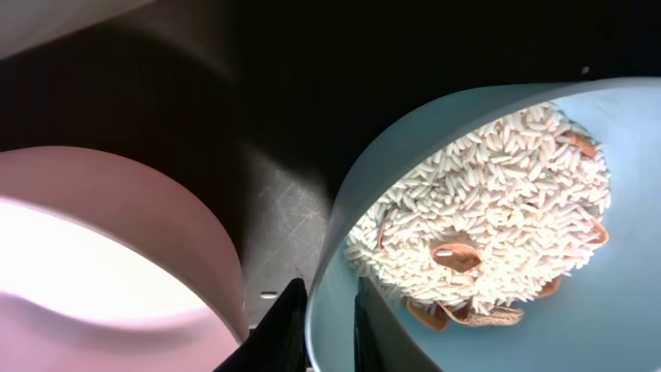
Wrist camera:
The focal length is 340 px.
In the picture from the camera on the wrist, what's the up/down difference between the light blue bowl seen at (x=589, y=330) and the gripper's direction line?
1) 30 mm up
2) 30 mm down
Answer:
2)
How deep is the light blue bowl relative to the fingertips, in the gripper's pointing direction?
1) 60 mm
2) 20 mm
3) 34 mm
Answer:
2)
Sideways adjustment for the light blue bowl?
1) 98 mm right
2) 98 mm left
Answer:
1)
